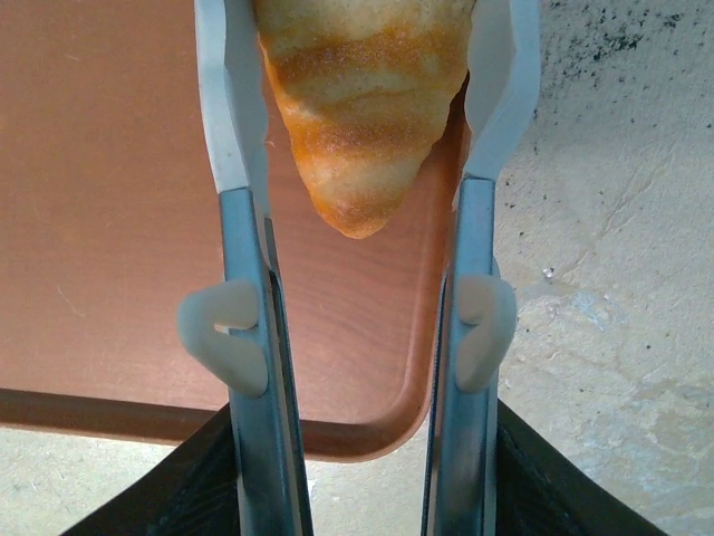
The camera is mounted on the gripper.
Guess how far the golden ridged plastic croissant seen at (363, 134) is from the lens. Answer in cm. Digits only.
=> 12.7
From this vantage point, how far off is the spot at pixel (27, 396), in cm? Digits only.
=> 18.8
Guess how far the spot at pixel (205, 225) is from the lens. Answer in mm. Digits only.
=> 167
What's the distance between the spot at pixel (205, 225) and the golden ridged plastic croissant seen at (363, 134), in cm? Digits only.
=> 7.6
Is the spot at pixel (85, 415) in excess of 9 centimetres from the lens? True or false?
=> true
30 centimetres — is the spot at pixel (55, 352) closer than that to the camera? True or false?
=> true
